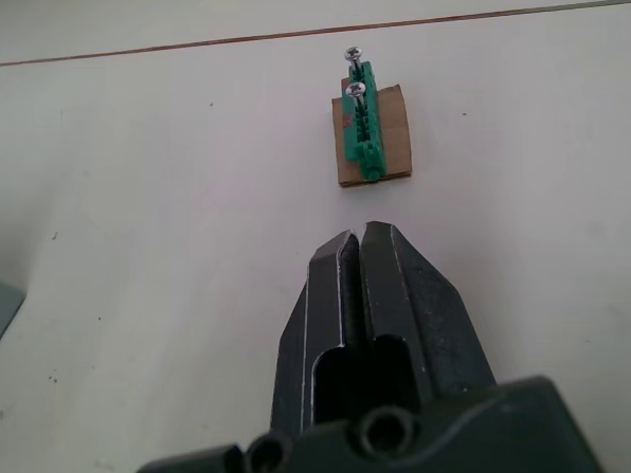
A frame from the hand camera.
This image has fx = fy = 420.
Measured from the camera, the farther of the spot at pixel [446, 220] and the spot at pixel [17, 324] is the spot at pixel [17, 324].
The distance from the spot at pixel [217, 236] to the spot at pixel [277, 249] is 2.4 centimeters.
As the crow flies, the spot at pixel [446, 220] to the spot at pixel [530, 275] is 2.6 centimeters.
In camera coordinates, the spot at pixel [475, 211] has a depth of 11.6 centimeters.
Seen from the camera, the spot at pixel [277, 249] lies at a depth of 13.4 centimeters.
